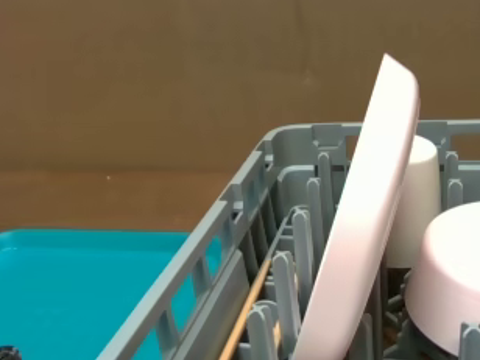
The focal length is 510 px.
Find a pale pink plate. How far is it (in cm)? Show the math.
Position in the image: (362, 222)
Opposite edges: (335, 218), (387, 234)
Span in the image = √((387 − 335)² + (234 − 218)²) = 54 px
Real span ≈ 2.3 cm
Depth = focal length × real span / span in the image = 510 × 2.3 / 54 = 21.7 cm
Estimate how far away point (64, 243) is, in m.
0.531
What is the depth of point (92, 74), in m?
0.674
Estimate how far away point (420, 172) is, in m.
0.343
